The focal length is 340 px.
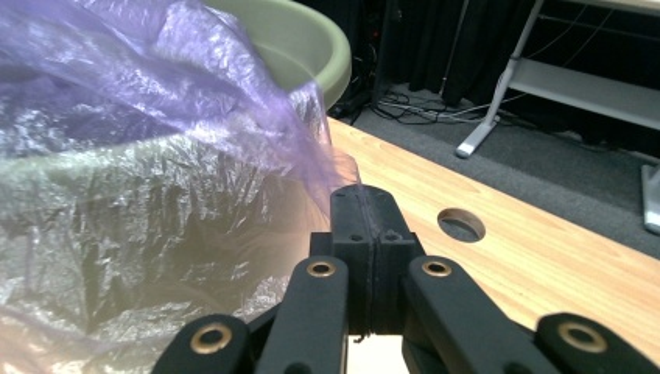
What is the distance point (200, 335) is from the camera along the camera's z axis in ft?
0.182

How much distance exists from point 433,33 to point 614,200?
1205 mm

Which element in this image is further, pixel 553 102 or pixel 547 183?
pixel 553 102

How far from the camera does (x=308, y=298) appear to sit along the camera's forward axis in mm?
61

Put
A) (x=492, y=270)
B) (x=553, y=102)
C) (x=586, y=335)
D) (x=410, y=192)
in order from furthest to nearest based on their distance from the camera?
(x=553, y=102) → (x=410, y=192) → (x=492, y=270) → (x=586, y=335)

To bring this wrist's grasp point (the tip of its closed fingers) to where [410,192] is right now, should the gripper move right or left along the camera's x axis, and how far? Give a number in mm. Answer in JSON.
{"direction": "right", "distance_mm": 84}

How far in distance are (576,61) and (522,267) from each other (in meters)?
1.741

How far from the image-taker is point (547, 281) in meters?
0.306

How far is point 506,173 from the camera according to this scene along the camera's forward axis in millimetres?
1523

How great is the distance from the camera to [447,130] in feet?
5.846

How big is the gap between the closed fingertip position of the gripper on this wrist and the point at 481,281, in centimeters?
24.2

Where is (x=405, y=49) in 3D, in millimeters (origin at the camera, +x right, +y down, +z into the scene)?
(448, -810, 1984)

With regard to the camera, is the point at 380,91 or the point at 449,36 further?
the point at 449,36

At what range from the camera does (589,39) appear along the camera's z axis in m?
1.516

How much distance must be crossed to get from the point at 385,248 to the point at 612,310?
12.77 inches

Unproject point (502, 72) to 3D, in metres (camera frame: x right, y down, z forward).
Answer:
(0.913, -0.605, 1.778)

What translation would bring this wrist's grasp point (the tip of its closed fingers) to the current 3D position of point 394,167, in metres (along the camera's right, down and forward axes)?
(0.072, -0.031, 0.308)

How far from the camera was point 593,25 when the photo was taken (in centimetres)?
148.6

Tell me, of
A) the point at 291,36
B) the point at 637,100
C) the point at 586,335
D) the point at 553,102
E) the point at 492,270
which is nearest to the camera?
the point at 586,335

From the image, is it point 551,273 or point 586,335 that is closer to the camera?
point 586,335

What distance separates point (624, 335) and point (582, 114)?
185.6 centimetres

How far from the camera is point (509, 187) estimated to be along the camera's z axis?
144.7cm

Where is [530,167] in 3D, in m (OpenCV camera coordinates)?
(0.936, -0.091, 1.570)

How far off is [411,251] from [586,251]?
0.355 m

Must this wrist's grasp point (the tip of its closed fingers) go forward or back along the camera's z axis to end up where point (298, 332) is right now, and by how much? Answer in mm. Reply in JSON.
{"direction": "back", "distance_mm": 59}

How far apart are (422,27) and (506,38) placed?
0.441m

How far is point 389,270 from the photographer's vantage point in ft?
0.257
